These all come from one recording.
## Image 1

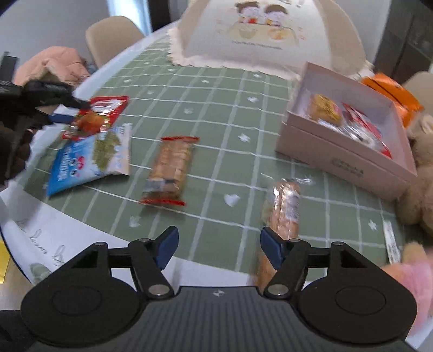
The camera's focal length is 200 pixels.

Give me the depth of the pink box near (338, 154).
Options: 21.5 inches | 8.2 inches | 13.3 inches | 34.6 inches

8.2 inches

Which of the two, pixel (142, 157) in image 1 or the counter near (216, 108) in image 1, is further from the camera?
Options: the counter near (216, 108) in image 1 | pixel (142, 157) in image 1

the counter near (216, 108) in image 1

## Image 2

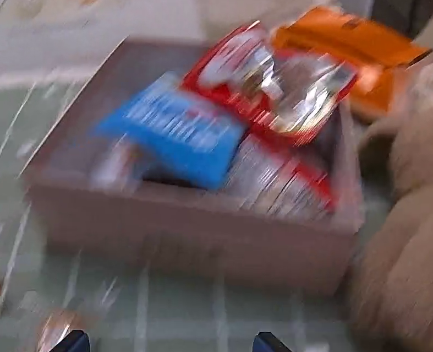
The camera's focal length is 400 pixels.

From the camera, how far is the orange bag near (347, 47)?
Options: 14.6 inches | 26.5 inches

14.6 inches

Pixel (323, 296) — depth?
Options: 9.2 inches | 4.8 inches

9.2 inches

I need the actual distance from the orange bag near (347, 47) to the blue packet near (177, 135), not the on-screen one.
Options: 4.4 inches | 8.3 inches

8.3 inches

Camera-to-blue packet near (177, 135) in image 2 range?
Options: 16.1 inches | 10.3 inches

10.3 inches

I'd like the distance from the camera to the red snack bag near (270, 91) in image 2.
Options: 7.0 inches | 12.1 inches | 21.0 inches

12.1 inches

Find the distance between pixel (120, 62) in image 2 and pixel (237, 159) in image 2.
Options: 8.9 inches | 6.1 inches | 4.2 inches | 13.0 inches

6.1 inches

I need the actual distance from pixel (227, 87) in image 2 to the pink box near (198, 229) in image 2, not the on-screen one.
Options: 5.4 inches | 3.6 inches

5.4 inches

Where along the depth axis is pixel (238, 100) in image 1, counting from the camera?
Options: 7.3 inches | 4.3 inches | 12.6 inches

12.6 inches

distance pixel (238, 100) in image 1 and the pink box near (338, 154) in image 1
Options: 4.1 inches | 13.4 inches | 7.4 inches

7.4 inches

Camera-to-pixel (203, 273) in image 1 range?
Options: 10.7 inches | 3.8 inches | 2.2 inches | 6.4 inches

6.4 inches

